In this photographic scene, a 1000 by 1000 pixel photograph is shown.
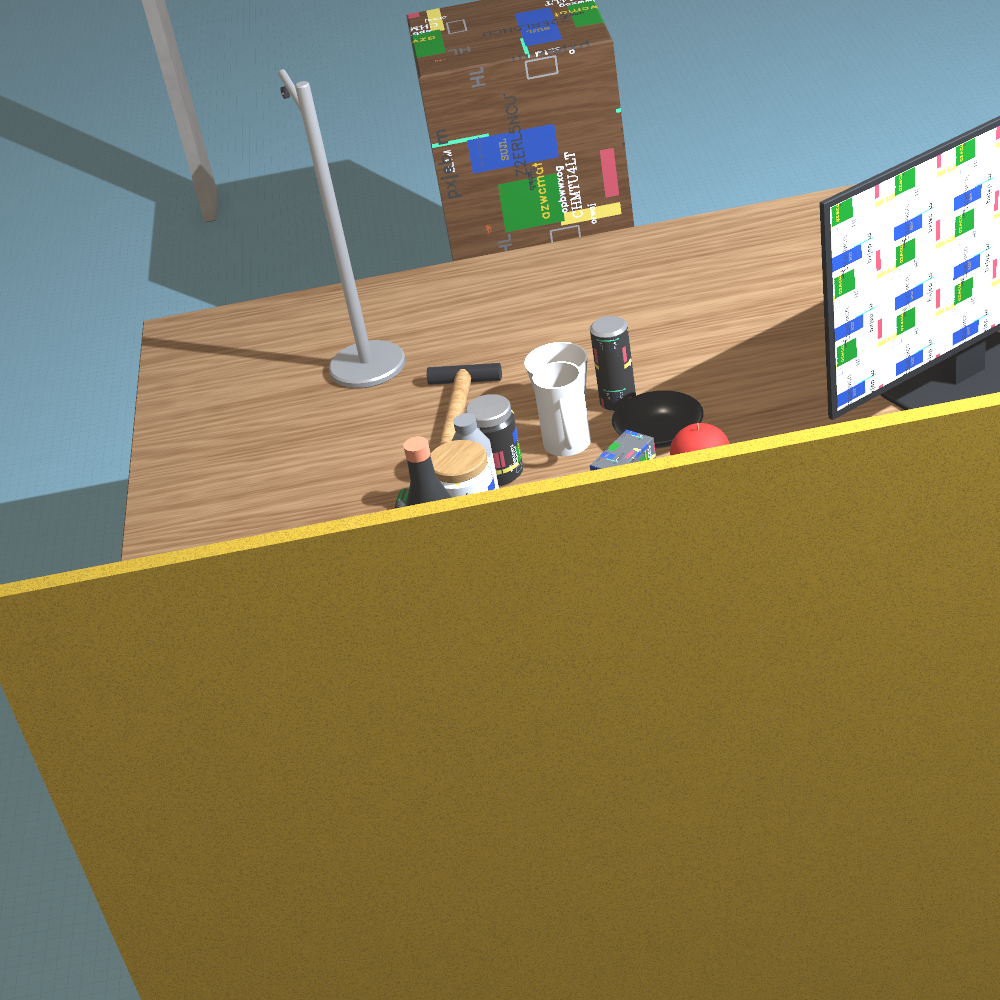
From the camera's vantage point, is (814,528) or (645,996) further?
(645,996)

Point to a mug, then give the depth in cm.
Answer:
(561, 408), 232.9 cm

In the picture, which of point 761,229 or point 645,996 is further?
point 761,229

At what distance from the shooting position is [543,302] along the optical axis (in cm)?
274.2

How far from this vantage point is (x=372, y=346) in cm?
268.7

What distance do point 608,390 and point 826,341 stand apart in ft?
1.21

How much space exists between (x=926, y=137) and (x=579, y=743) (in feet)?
9.47

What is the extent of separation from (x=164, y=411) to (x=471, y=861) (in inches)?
38.95

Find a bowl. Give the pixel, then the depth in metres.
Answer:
(657, 415), 2.439 metres

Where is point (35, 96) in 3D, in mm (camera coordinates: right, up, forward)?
(-1469, 1276, 5445)

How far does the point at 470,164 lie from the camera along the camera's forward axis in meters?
3.34

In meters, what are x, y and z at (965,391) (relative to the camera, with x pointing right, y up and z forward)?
(0.640, 0.149, 2.367)

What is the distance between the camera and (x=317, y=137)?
2.42 m

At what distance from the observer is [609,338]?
2.39 m

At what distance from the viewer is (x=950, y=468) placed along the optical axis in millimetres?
1734

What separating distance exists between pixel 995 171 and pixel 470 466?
0.77 metres

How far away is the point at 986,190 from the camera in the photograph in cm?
221.7

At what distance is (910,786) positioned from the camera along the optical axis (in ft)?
6.58

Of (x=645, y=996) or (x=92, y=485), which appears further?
(x=92, y=485)
